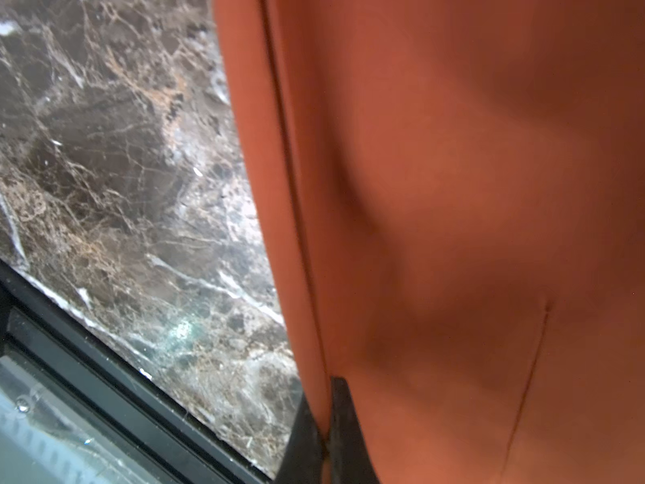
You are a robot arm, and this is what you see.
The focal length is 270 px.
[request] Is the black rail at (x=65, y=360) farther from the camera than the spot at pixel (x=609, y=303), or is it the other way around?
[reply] black rail at (x=65, y=360)
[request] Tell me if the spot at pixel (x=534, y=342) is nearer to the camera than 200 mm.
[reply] Yes
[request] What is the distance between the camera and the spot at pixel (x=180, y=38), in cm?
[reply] 9.8
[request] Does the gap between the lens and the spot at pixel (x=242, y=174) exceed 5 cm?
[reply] Yes
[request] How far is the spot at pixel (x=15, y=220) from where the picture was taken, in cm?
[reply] 14.4
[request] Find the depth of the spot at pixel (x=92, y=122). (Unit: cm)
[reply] 11.7
